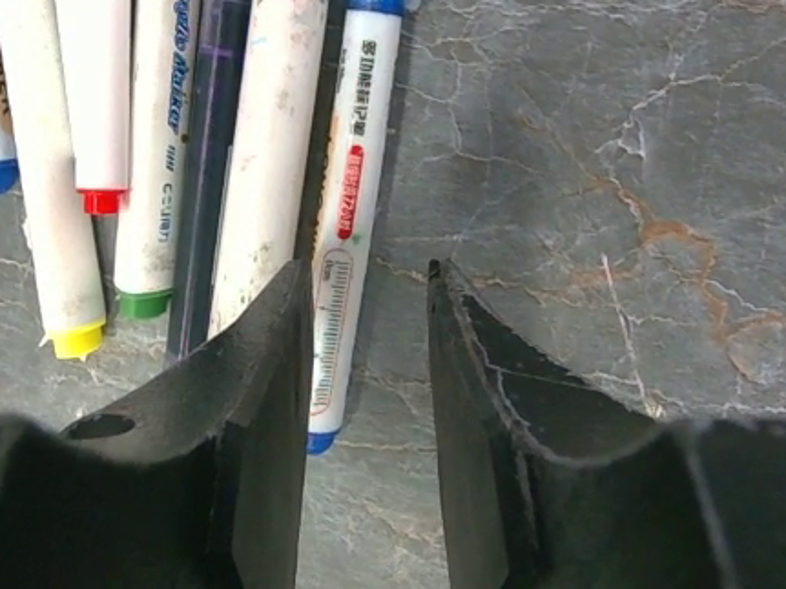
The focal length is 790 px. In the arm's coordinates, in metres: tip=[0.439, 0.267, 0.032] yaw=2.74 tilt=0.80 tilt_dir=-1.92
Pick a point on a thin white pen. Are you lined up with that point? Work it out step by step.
Thin white pen: pixel (361, 112)
Spot straight below the gripper: (373, 264)
Gap right in the picture ≈ -0.003 m
Gap up in the picture ≈ 0.032 m
Picture right, in the arm's axes = (cos(yaw), sin(yaw)) = (cos(2.74), sin(2.74)) = (-0.920, 0.391)
Picture up, in the arm's axes = (-sin(yaw), cos(yaw)) = (-0.391, -0.920)
Move = gap right × picture right + gap up × picture up = -0.003 × (-0.920, 0.391) + 0.032 × (-0.391, -0.920) = (-0.010, -0.031) m
New position = tip + move = (0.439, 0.267) + (-0.010, -0.031) = (0.429, 0.236) m
Distance to move = √((-0.010)² + (-0.031)²) = 0.033 m
Lined up (within 0.02 m)? 0.033 ≥ 0.02, so no
